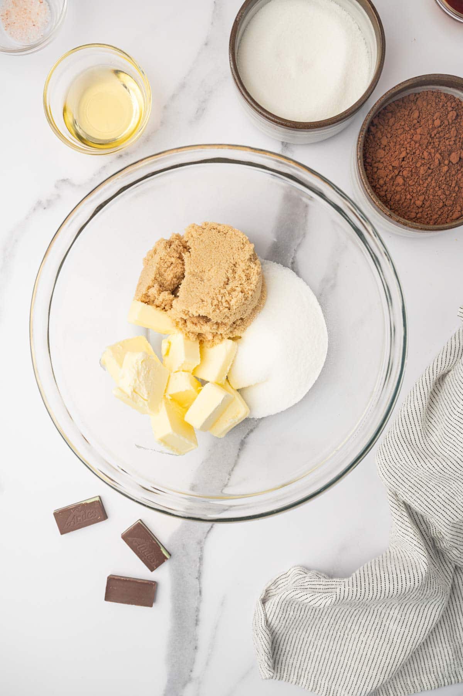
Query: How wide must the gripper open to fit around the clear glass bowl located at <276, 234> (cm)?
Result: 26.5 cm
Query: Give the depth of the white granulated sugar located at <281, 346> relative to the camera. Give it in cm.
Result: 35.7 cm
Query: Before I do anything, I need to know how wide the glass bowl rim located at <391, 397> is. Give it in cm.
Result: 26.1 cm
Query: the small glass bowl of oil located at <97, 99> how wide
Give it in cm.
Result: 7.8 cm
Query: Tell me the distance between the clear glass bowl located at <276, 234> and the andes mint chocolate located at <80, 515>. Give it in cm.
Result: 25.4 cm
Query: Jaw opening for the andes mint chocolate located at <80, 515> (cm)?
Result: 1.9 cm
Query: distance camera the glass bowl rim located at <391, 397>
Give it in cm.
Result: 38.1 cm
